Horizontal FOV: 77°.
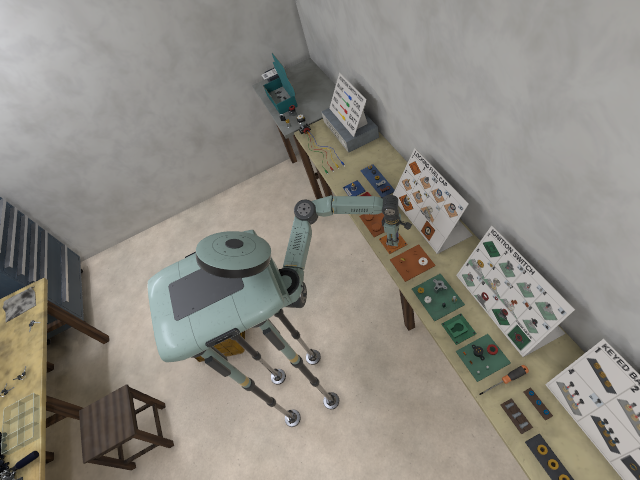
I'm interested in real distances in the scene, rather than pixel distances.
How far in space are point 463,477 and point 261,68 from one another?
2.924 m

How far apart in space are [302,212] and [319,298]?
1230 millimetres

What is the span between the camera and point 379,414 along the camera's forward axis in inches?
90.66

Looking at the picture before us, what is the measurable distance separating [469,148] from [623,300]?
2.407ft

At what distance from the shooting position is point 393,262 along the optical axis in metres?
1.895

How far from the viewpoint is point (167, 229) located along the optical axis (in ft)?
11.710

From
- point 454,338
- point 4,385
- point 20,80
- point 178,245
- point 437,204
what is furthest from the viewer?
point 178,245

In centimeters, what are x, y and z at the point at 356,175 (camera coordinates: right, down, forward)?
(20.7, -36.6, 227.8)

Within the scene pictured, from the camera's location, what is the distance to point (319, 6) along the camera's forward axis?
7.824 feet

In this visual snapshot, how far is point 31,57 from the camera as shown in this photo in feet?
7.864

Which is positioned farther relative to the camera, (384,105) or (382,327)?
(382,327)

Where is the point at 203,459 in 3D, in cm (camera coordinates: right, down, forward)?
(-69.2, 130.4, 238.6)

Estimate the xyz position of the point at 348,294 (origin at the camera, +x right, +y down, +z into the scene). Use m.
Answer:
(0.198, 0.378, 2.786)

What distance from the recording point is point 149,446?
7.798 feet

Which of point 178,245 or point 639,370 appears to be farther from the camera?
point 178,245

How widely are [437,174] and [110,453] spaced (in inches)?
101.60

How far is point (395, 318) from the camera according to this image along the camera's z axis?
102.67 inches

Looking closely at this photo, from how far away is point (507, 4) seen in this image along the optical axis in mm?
1056

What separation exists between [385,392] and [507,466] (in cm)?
69.8

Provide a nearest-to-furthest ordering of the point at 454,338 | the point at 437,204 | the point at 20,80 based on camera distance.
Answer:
1. the point at 454,338
2. the point at 437,204
3. the point at 20,80

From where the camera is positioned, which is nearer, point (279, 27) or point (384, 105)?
point (384, 105)

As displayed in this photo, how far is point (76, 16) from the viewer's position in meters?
2.347

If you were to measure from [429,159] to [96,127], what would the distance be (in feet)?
7.595
